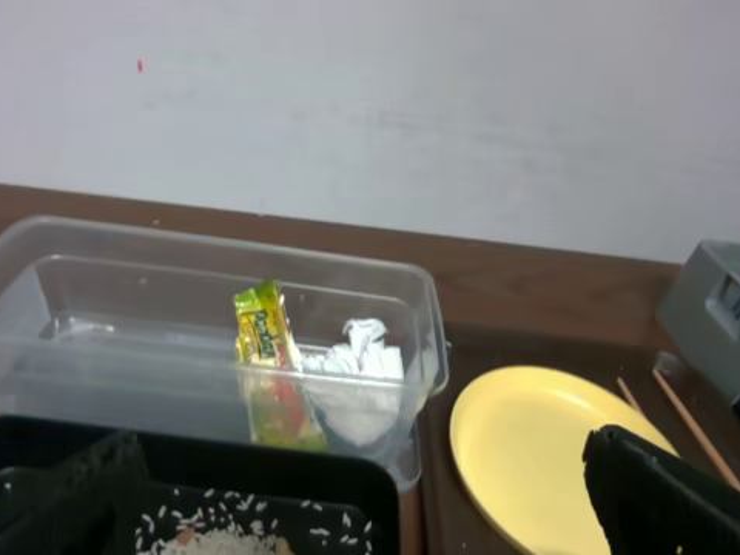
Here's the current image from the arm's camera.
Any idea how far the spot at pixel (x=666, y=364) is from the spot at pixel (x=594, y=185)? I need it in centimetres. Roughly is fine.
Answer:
~25 centimetres
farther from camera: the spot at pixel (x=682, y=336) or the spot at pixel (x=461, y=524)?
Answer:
The spot at pixel (x=682, y=336) is more distant.
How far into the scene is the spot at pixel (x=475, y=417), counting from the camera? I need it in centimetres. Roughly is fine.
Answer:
Roughly 41 centimetres.
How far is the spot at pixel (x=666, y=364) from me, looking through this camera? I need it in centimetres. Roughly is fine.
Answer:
Depth: 51 centimetres.
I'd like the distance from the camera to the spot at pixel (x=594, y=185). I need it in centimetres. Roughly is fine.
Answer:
It's 64 centimetres away.
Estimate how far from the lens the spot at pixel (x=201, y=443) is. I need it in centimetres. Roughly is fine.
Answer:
31 centimetres.
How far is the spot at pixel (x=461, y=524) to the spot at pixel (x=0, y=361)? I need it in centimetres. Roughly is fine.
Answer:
About 31 centimetres, straight-line.
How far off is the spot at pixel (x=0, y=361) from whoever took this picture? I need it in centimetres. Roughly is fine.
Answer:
Approximately 30 centimetres.
